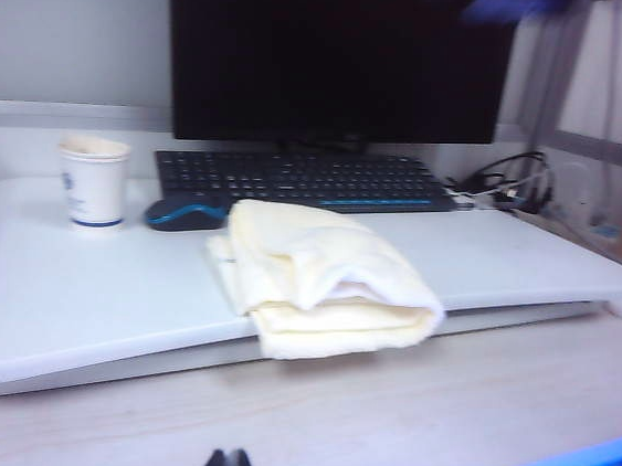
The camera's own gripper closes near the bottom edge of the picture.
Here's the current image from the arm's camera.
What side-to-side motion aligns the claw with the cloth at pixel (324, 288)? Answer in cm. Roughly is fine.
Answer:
right 4
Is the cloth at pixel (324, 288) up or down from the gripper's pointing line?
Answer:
down
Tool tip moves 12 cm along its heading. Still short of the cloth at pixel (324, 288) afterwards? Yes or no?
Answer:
yes
